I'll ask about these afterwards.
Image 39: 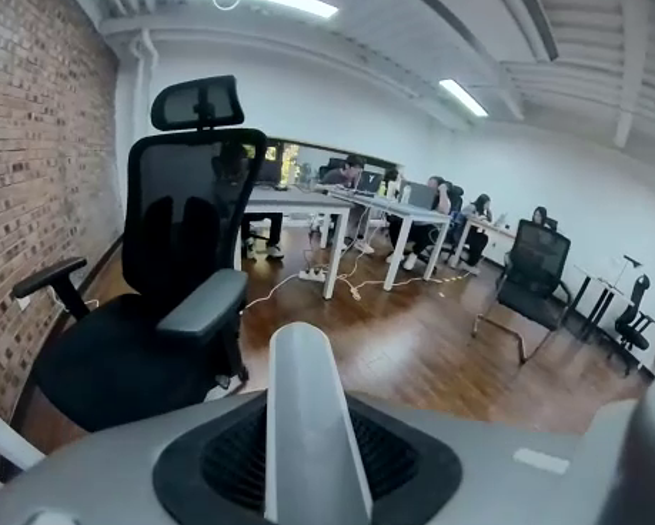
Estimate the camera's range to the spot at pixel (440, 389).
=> The spot at pixel (440, 389) sits about 1.00m away.
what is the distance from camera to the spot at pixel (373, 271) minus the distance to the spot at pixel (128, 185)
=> That's about 1.76m.
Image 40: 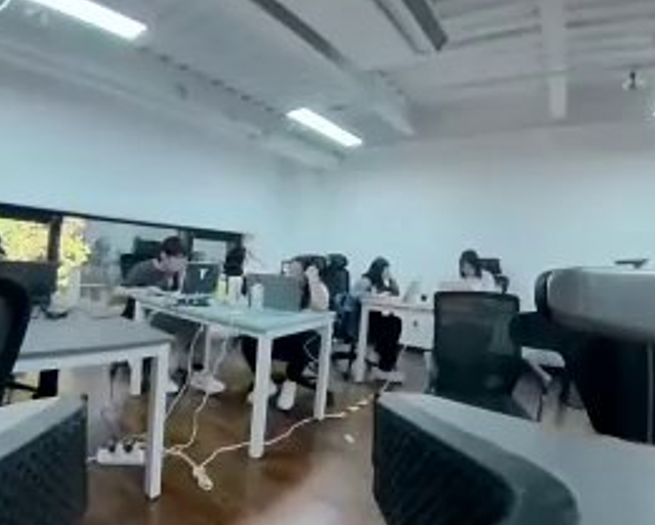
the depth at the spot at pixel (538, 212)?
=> Depth: 3.92m.
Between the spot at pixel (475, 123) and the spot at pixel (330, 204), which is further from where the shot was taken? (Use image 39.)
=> The spot at pixel (475, 123) is deeper.
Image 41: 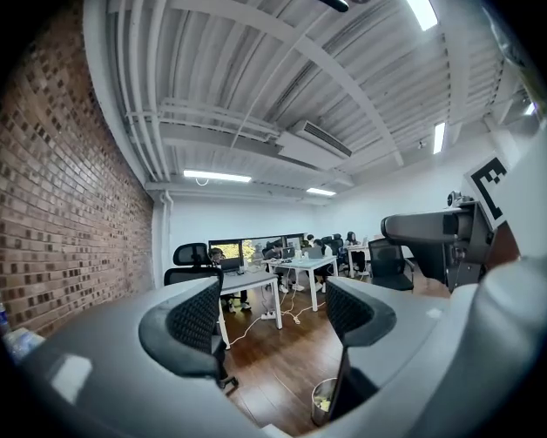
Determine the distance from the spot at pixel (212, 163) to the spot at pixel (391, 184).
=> Somewhere around 4.73m.
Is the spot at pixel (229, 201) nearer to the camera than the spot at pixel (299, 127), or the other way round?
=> The spot at pixel (299, 127) sits closer.
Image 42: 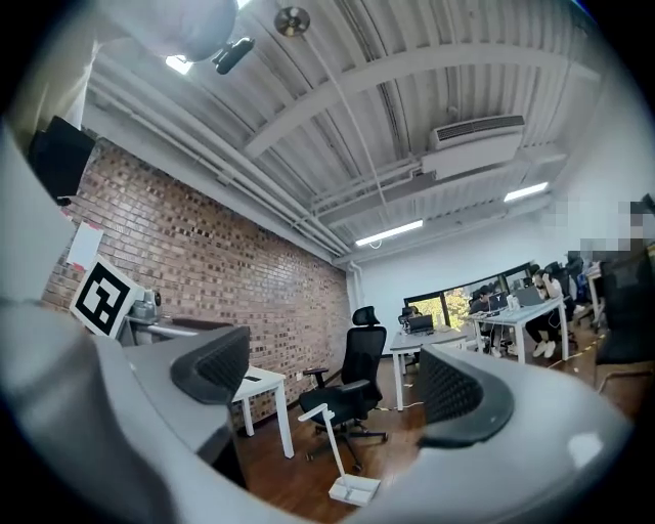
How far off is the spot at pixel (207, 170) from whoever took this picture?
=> I'd estimate 1.30m.
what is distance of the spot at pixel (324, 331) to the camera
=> Its depth is about 2.52m.
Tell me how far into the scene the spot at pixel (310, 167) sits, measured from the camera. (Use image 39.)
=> About 3.46m.
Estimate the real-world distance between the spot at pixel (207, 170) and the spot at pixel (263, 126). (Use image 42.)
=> Roughly 0.77m.
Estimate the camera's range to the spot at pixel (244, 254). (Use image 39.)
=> 2.18m from the camera.
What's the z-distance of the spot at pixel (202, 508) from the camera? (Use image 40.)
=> It's roughly 1.41m from the lens.
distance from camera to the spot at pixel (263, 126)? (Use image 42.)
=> That's 1.19m.
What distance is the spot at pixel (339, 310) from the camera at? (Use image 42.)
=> 3.31m.
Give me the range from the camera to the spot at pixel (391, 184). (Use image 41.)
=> Depth: 2.96m.
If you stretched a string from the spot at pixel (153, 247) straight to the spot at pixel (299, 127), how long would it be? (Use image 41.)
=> Close to 3.75m.
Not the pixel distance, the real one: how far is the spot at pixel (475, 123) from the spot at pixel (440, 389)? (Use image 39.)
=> My estimate is 4.73m.
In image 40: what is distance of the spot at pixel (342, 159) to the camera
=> Somewhere near 5.08m.
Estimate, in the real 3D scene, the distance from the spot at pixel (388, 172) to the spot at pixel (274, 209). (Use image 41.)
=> Estimated: 3.65m.
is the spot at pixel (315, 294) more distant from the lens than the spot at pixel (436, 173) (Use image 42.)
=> yes
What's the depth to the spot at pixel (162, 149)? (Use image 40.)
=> It's roughly 3.54m from the lens.
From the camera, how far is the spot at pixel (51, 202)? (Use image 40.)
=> Its depth is about 2.62m.
